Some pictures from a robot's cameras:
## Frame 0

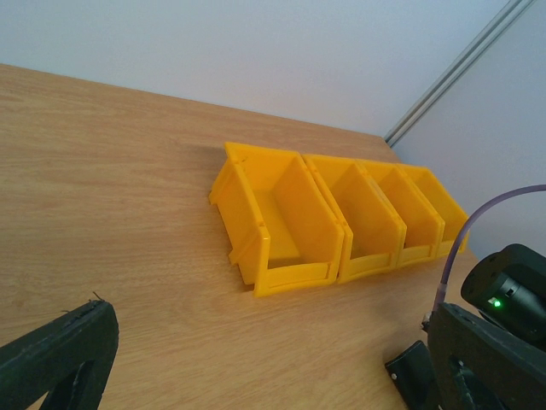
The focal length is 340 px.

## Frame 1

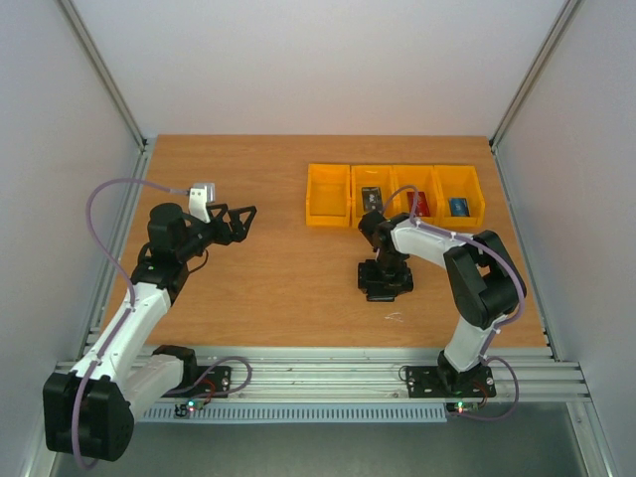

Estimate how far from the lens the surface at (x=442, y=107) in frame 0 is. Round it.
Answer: 82 cm.
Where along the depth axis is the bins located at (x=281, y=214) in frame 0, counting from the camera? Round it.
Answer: 49 cm.
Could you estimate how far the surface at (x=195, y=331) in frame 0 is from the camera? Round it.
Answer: 32 cm.
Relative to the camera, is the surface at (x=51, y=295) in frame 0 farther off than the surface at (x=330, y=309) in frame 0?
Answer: No.
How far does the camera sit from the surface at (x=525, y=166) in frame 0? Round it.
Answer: 69 cm.
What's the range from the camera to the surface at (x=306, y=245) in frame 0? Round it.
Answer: 45 cm.
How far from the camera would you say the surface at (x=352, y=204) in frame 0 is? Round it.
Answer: 54 cm.
